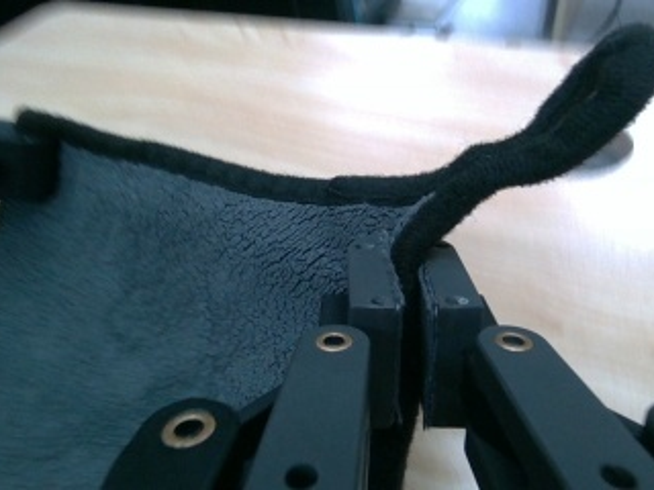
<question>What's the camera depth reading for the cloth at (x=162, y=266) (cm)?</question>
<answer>16.4 centimeters</answer>
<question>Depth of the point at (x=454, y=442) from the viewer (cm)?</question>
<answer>14.1 centimeters</answer>
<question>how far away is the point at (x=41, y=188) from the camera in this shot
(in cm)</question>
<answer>17.2 centimeters</answer>
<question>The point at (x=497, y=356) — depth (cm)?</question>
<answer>6.5 centimeters</answer>
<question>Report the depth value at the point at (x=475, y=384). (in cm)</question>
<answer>6.9 centimeters</answer>
